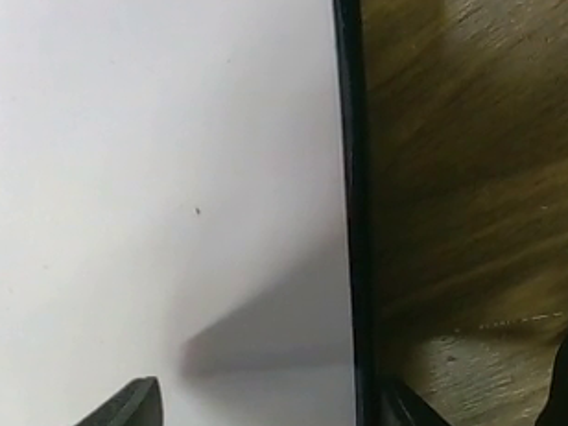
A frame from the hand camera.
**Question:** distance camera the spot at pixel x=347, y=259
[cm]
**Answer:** Approximately 15.2 centimeters.

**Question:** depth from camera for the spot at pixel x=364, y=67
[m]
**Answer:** 0.143 meters or so.

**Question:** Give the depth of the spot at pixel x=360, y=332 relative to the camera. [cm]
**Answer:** Depth: 15.6 centimeters.

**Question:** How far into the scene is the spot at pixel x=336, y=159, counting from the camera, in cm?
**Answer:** The depth is 14.6 centimeters.

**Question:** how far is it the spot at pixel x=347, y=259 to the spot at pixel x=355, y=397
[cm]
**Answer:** 3.3 centimeters or so.

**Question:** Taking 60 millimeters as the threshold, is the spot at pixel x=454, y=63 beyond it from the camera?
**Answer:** Yes

